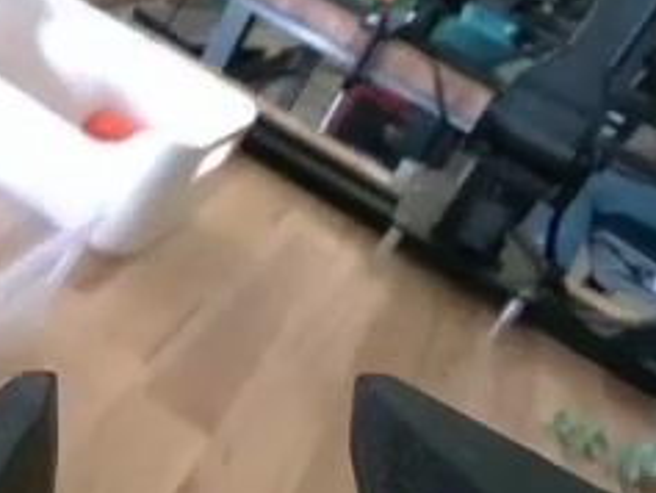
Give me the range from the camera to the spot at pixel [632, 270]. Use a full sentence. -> From the viewpoint of this photo, the spot at pixel [632, 270] is 2.054 metres away.
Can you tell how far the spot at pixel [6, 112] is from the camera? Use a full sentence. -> The distance between the camera and the spot at pixel [6, 112] comes out to 0.478 metres.
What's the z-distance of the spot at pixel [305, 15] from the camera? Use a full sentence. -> From the lens, the spot at pixel [305, 15] is about 1.879 metres away.
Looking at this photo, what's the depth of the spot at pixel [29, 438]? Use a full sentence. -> From the viewpoint of this photo, the spot at pixel [29, 438] is 0.081 metres away.
